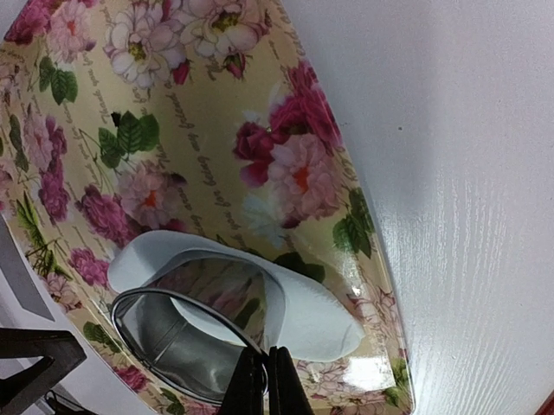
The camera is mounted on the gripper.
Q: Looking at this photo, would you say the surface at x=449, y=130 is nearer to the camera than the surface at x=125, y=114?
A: Yes
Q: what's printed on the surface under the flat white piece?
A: pink flowers, green leaves and cursive writing
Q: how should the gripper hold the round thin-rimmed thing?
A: pinch it gently by the rim so it doesn't bend or slip.
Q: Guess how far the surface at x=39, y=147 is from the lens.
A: The camera is 13.0 centimetres from the surface at x=39, y=147.
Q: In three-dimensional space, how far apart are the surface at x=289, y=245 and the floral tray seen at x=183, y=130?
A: Somewhere around 6.1 centimetres.
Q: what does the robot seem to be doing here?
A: it seems to be moving a round, thin-rimmed item over a flat white piece.
